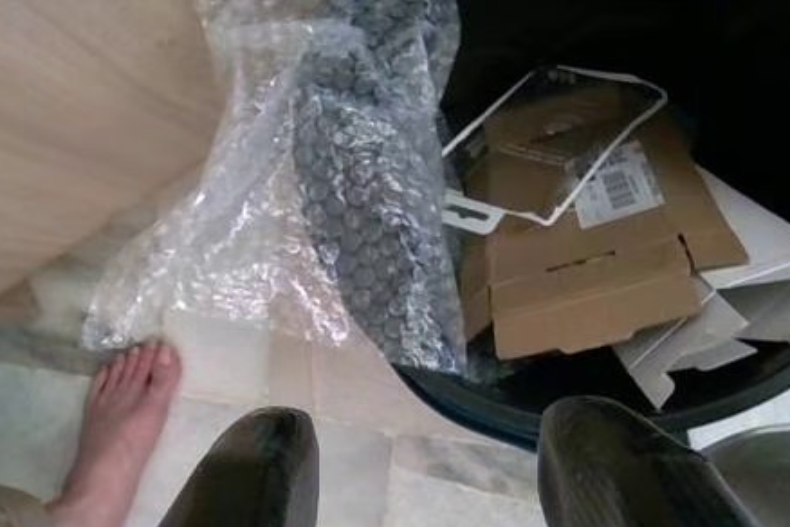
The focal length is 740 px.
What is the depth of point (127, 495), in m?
0.712
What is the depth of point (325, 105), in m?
0.350
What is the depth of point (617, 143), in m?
0.485
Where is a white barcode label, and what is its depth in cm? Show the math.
Location: (624, 190)
Opposite edges: (579, 195), (651, 171)
Apparent size = √((651 − 579)² + (195 − 171)²) = 76 px
True size ≈ 4.5 cm
Distance from the camera = focal length × true size ÷ apparent size = 740 × 4.5 ÷ 76 = 43.8 cm
